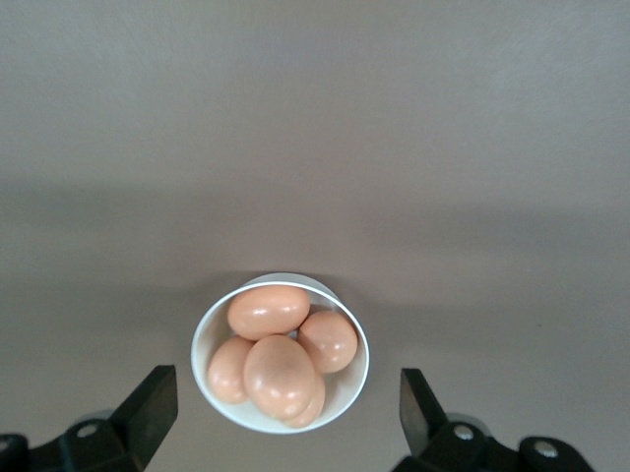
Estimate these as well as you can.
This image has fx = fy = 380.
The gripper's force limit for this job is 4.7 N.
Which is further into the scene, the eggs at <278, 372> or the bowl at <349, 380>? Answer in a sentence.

Ranking the eggs at <278, 372> and the bowl at <349, 380> by depth, the farther comes out as the bowl.

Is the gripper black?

Yes, it is black.

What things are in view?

Eggs, a white bowl, black gripper fingers

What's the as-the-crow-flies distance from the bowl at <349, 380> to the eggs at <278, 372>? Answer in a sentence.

The real-world distance between the bowl at <349, 380> and the eggs at <278, 372> is approximately 2.7 inches.

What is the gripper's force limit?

4.7 N

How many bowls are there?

There is one bowl.

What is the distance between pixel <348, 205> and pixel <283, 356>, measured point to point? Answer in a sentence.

The straight-line distance between pixel <348, 205> and pixel <283, 356> is 4.4 inches.

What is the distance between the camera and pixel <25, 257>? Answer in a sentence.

Pixel <25, 257> lies at roughly 11.2 inches from the camera.

